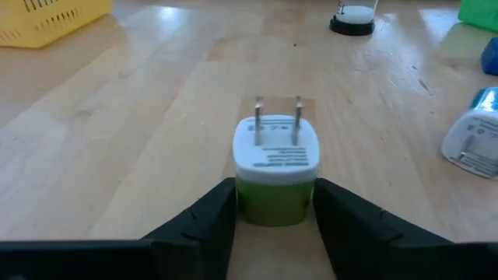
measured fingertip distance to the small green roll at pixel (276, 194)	2 centimeters
